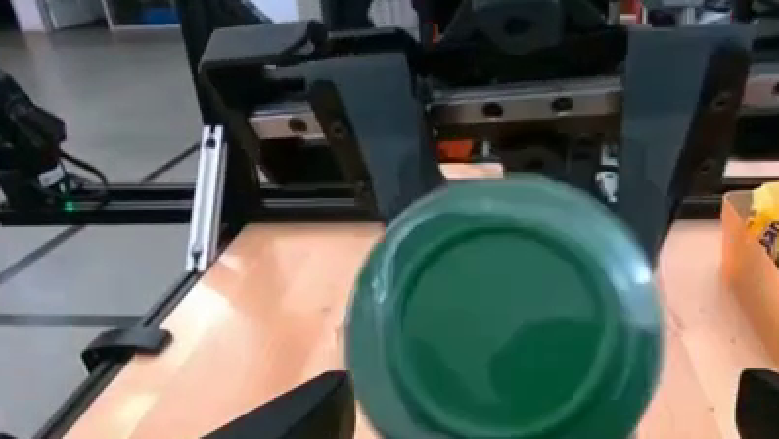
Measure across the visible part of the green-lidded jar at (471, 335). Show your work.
True size: about 4.5 cm
Endpoints: (347, 335), (660, 335)
Size in the image = 660 - 347 = 313 px
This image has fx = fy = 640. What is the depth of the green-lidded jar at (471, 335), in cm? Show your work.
Depth = focal length * true size / size in the image = 640 * 4.5 / 313 = 9.2 cm
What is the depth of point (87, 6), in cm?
466.2
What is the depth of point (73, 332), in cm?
202.0
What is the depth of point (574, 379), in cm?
8.7
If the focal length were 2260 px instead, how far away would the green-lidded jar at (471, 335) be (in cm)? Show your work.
Depth = focal length * true size / size in the image = 2260 * 4.5 / 313 = 32.5 cm
